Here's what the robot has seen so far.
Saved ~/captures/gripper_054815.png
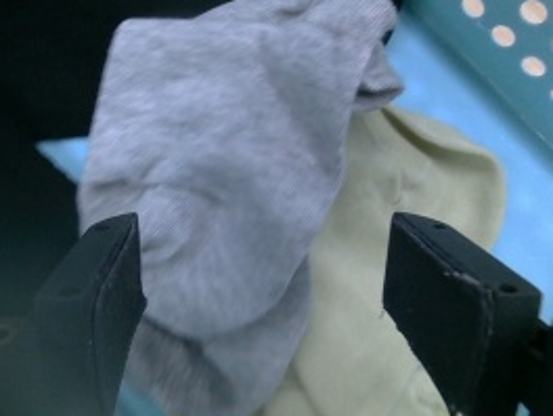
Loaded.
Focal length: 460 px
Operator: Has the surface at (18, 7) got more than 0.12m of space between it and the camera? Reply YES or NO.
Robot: YES.
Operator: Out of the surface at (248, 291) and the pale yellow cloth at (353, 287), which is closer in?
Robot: The surface at (248, 291) is closer.
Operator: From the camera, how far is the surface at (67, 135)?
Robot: 0.173m or so.
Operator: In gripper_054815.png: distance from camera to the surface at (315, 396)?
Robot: About 0.156m.
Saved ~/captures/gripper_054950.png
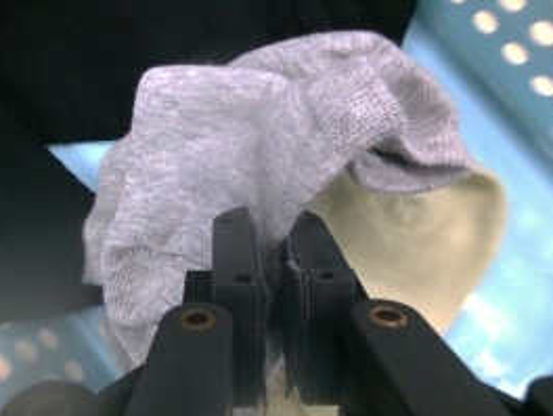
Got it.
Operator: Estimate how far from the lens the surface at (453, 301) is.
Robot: That's 0.175m.
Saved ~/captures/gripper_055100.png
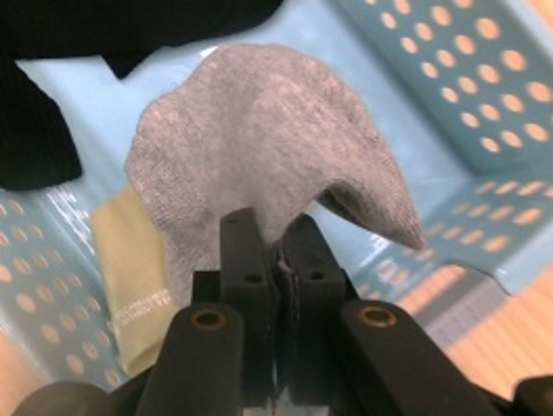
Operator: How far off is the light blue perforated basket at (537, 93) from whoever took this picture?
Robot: Around 0.180m.
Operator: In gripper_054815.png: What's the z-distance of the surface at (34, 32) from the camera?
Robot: Its depth is about 0.169m.
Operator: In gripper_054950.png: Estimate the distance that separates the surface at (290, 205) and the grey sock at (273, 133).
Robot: Roughly 0.018m in a straight line.
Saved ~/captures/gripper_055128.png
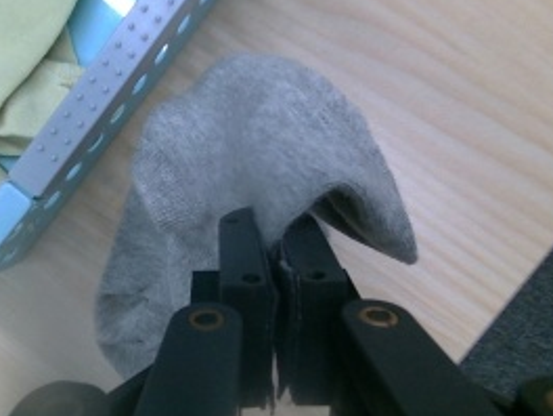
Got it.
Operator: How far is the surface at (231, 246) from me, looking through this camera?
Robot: The depth is 0.092m.
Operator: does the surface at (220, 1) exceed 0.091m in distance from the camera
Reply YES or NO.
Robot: YES.
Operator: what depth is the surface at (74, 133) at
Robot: 0.122m, roughly.
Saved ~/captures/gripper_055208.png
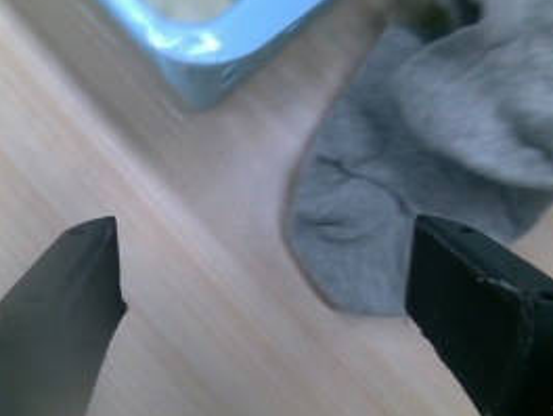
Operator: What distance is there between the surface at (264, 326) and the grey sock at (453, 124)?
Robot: About 0.100m.
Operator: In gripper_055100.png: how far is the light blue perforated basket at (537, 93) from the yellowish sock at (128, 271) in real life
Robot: approx 0.184m
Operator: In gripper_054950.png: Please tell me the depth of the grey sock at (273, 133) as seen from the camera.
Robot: The depth is 0.106m.
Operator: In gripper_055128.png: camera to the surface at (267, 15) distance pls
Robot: Its depth is about 0.206m.
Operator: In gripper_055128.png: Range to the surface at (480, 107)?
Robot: Depth: 0.215m.
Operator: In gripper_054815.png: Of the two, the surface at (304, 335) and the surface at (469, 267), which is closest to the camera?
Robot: The surface at (469, 267) is nearer the lens.
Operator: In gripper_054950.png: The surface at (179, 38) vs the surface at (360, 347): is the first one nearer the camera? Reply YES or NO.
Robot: NO.
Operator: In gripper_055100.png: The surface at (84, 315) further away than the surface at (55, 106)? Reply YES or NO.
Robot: NO.
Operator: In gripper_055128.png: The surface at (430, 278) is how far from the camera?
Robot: Depth: 0.216m.
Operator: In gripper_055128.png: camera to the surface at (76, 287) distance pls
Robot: Roughly 0.203m from the viewpoint.
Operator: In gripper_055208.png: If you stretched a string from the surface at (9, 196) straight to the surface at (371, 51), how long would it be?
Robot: Looks like 0.150m.
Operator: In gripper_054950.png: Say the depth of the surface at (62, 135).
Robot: The surface at (62, 135) sits about 0.179m away.
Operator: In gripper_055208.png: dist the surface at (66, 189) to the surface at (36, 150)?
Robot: Straight line: 0.019m.
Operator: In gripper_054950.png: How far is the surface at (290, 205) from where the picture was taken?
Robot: 0.100m, roughly.
